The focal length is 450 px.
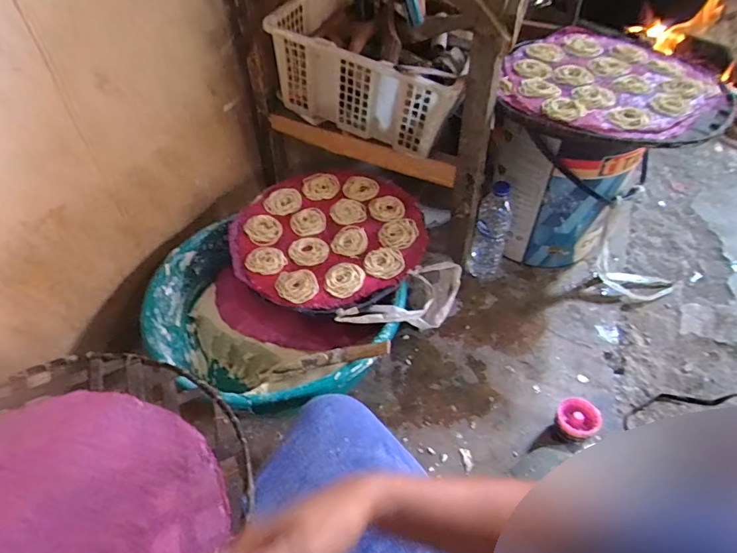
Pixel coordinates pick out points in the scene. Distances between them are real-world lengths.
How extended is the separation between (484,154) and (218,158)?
543 millimetres

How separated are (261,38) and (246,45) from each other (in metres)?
0.04

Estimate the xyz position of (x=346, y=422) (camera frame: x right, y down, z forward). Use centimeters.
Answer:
(-2.6, 17.8, 55.5)

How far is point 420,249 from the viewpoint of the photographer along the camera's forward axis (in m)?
0.80

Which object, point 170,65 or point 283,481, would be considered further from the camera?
point 170,65

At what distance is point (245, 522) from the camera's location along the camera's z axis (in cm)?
44.5

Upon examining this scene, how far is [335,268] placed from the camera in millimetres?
781

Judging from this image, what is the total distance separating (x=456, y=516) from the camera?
0.35 meters

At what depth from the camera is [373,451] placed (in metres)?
0.53

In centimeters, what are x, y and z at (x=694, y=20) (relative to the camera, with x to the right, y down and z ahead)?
(92.2, -72.2, 128.5)

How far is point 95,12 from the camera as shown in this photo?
25.22 inches

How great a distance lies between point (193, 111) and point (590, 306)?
88.1 centimetres

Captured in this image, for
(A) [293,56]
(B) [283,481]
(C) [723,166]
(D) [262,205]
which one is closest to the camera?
(B) [283,481]

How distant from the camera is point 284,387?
2.433 ft

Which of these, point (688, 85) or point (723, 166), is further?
point (723, 166)

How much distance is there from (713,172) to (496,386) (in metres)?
0.93

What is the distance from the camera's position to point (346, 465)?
1.696 ft

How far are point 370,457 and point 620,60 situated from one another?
31.02 inches

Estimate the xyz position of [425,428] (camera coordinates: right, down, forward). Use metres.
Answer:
(0.097, 0.257, 0.769)

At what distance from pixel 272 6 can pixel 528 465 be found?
0.86m

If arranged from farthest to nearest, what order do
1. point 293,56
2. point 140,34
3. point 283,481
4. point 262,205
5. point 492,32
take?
1. point 262,205
2. point 293,56
3. point 140,34
4. point 492,32
5. point 283,481

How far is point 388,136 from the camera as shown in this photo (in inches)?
33.16

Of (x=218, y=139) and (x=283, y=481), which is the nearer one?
(x=283, y=481)
